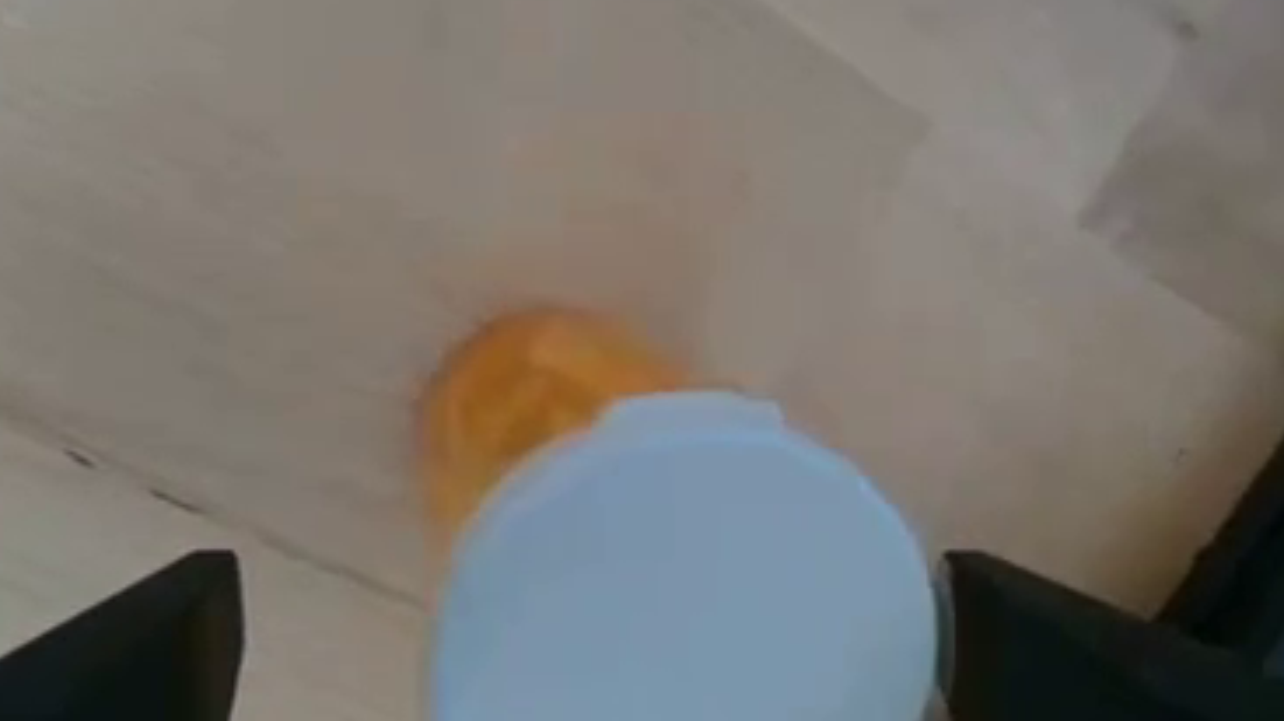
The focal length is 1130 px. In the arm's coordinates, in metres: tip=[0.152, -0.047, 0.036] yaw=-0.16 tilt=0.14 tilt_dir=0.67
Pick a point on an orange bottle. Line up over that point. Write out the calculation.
Orange bottle: pixel (666, 617)
Where the gripper would land: (613, 587)
Gap right in the picture ≈ 0.003 m
Gap up in the picture ≈ 0.002 m
Picture right, in the arm's axes = (cos(yaw), sin(yaw)) = (cos(-0.16), sin(-0.16)) = (0.987, -0.159)
Picture up, in the arm's axes = (-sin(yaw), cos(yaw)) = (0.159, 0.987)
Move = gap right · picture right + gap up · picture up = 0.003 · (0.987, -0.159) + 0.002 · (0.159, 0.987) = (0.003, 0.001) m
Target = tip + move = (0.152, -0.047) + (0.003, 0.001) = (0.155, -0.046) m
Distance to move = √(0.003² + 0.001²) = 0.003 m
Lined up before moving (within 0.02 m)? 0.003 < 0.02, so yes
